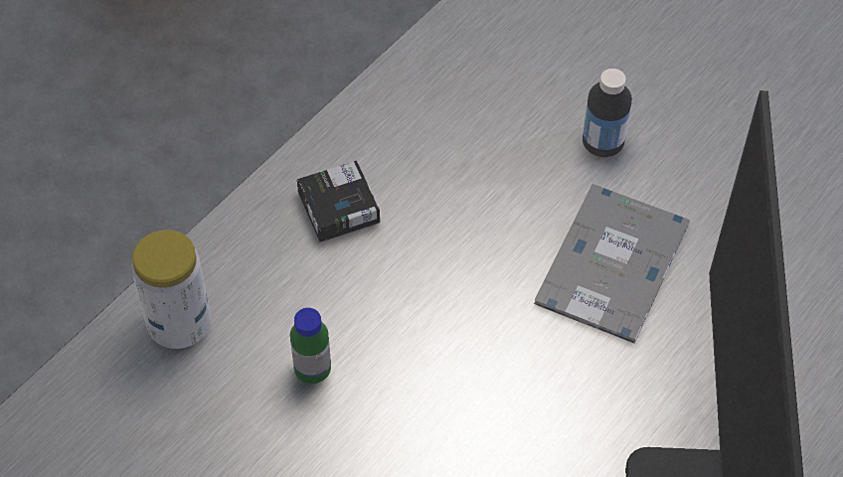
The z-distance from the camera to the bottle at (310, 347) is 1.82m.
Looking through the camera, the book at (612, 262) is about 1.97m away.
The estimated depth of the jar at (171, 288) from the camera is 1.80m.
